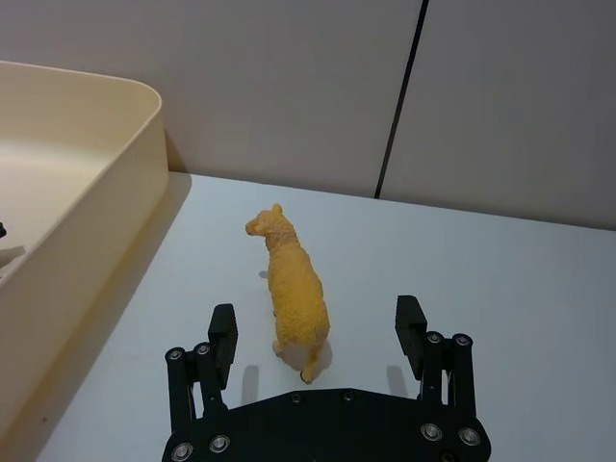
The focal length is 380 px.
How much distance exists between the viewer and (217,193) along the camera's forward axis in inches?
12.93

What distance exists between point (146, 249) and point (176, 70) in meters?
0.14

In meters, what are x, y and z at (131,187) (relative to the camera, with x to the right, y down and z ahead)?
(-0.116, -0.028, 0.244)

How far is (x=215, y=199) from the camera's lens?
1.054ft

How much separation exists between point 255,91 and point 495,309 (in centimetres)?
25.1

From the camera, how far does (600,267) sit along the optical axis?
319 millimetres

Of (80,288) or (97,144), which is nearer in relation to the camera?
(80,288)

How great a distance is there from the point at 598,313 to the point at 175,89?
1.238 ft

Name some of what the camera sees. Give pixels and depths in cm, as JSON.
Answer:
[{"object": "yellow sheep toy", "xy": [294, 294], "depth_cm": 19.4}]

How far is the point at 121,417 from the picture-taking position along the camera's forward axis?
0.648 feet

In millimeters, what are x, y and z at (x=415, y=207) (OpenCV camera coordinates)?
(96, -22, 347)

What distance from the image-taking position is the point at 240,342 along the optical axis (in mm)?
235

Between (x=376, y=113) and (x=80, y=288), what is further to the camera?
(x=376, y=113)

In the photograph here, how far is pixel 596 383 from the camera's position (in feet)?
0.80

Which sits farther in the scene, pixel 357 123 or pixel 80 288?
pixel 357 123

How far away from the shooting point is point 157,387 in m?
0.21

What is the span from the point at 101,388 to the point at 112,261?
0.249 ft

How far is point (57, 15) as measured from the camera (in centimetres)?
28.0
